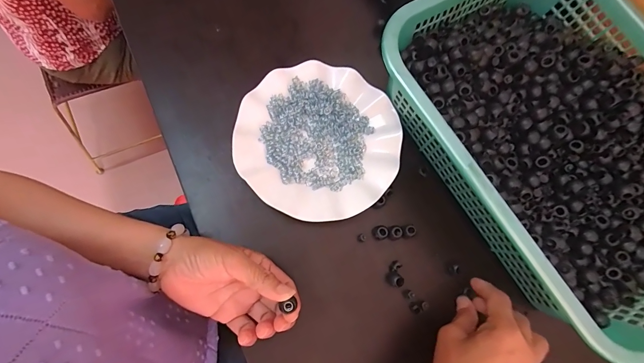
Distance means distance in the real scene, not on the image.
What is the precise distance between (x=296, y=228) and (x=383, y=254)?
0.340 feet

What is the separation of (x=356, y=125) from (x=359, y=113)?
0.018m

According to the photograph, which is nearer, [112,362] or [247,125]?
[112,362]

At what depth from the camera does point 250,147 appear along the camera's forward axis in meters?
0.351

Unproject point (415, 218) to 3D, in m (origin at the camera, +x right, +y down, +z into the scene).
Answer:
(0.109, 0.043, 0.373)

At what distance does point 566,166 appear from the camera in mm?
343

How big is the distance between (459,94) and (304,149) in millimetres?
171

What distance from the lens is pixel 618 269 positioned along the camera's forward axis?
1.041 ft

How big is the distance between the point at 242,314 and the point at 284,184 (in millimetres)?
138

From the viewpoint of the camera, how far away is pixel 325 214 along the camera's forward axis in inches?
13.55

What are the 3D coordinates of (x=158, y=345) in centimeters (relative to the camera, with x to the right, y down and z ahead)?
(-14.0, 14.0, 27.0)

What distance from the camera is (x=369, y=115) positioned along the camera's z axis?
0.389 metres

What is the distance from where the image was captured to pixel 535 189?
0.326 metres

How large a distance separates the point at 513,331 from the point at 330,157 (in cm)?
24.0

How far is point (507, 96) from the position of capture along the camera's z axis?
0.335 meters

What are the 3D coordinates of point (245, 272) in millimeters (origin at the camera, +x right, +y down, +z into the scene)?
(-65, 77, 271)

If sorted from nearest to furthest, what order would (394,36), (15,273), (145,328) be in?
(15,273) < (145,328) < (394,36)

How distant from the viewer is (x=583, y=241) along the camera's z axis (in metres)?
0.320

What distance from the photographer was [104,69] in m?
0.705

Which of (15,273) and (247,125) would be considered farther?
(247,125)

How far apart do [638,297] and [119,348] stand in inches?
18.40

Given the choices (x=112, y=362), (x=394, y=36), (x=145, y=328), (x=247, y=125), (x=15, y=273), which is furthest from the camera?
(x=247, y=125)
